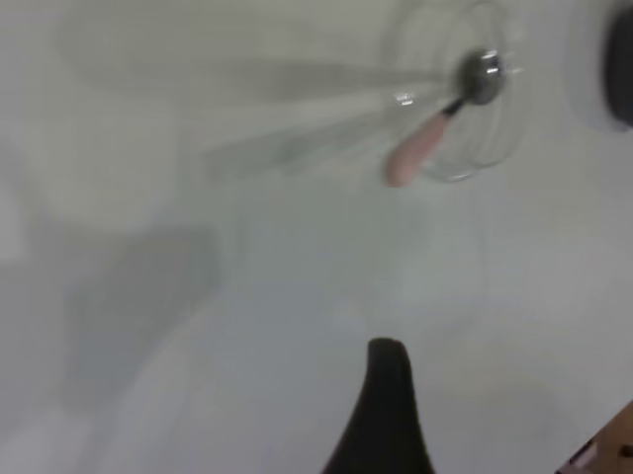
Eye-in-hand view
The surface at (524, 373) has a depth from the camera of 39.1 centimetres.
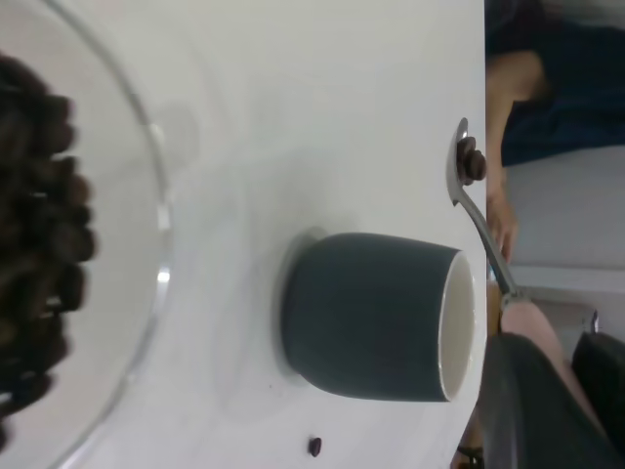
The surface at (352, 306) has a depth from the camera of 30.4 centimetres.
